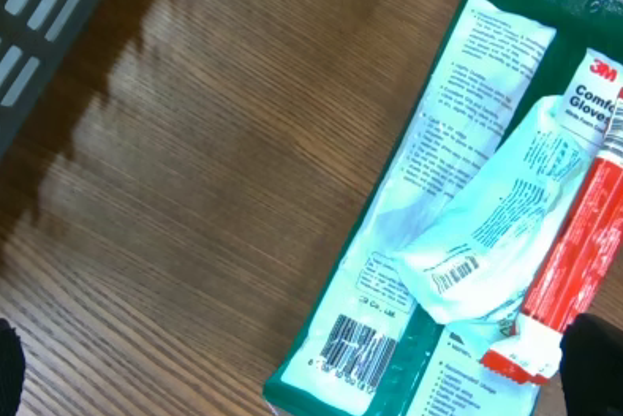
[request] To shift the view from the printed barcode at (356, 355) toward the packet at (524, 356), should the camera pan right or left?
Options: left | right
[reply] right
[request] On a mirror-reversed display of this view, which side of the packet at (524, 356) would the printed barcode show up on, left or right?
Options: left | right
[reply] right
